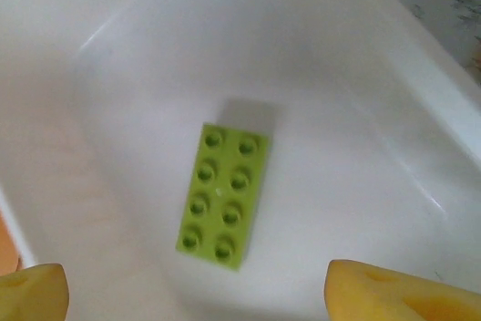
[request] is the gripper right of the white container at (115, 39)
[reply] Yes
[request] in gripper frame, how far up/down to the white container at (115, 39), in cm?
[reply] up: 3.9
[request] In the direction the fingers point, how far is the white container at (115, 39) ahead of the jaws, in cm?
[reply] 14.8
